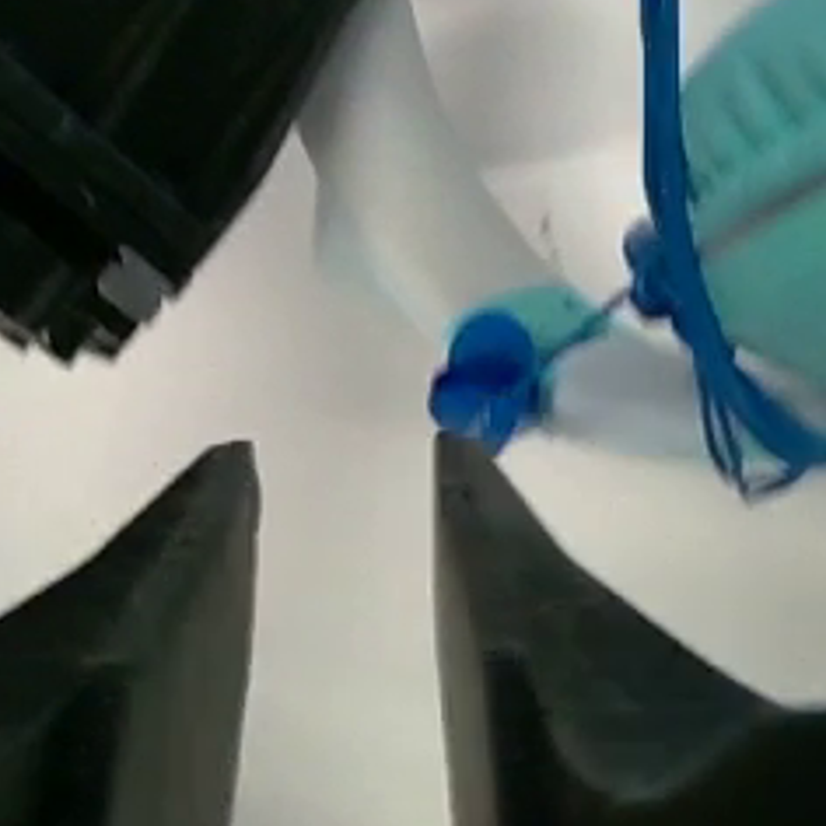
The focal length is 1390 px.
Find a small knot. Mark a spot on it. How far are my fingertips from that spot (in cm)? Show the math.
Where the fingertips would meet: pixel (343, 476), depth ≈ 14.9 cm
Small knot: pixel (491, 393), depth ≈ 19.1 cm
Forward = object depth - fingertip depth = 19.1 - 14.9 = 4.2 cm
Right of the fingertips ≈ 1.9 cm
Down from the fingertips ≈ -0.6 cm
Straight-line distance = sqrt(forward^2 + right^2 + down^2) = sqrt(4.2^2 + 1.9^2 + (-0.6)^2) = 4.6 cm
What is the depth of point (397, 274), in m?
0.222
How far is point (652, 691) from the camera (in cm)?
8.0
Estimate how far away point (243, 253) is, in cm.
36.5
